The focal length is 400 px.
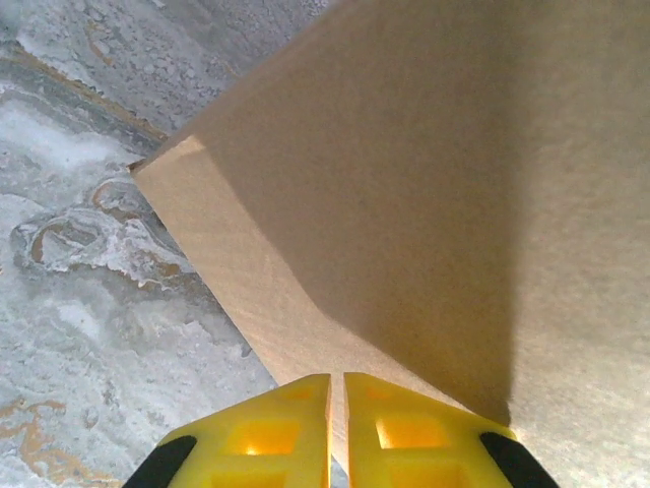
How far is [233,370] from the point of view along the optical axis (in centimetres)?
18.0

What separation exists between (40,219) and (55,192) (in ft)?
0.035

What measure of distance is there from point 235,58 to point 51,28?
0.220ft

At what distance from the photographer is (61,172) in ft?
0.465

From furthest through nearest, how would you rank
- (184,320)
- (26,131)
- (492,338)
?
1. (184,320)
2. (26,131)
3. (492,338)

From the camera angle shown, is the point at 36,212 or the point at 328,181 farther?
the point at 36,212

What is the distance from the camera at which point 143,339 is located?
0.521ft

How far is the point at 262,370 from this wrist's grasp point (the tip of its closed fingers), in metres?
0.103

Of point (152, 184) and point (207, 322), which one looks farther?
point (207, 322)

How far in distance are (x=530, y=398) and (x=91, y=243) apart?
15.0 centimetres

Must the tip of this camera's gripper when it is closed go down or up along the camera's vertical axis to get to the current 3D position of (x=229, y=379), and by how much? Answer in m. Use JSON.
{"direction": "down", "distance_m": 0.026}

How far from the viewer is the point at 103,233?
0.491ft

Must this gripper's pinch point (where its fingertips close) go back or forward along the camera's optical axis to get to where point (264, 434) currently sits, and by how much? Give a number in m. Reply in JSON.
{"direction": "back", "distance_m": 0.023}

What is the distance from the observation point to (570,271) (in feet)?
0.151

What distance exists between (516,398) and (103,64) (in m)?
0.169

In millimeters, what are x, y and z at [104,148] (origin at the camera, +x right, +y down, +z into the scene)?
(-85, -36, 149)

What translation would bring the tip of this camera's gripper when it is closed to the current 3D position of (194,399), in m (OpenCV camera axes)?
(-0.060, 0.031, 0.078)

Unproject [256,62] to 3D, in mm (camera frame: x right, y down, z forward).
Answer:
(-33, -82, 180)

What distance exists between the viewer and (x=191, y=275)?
0.168 m

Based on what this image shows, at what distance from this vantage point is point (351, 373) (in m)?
0.086

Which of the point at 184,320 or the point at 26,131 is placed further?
the point at 184,320

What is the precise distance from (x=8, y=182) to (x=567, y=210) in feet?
0.536

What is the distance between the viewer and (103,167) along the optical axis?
5.85 inches

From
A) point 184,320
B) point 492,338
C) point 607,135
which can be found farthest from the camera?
point 184,320

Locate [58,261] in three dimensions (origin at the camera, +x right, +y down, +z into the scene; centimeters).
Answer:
(-9.8, 0.6, 14.2)

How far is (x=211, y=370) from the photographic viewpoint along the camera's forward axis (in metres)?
0.174

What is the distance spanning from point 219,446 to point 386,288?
3.7 cm
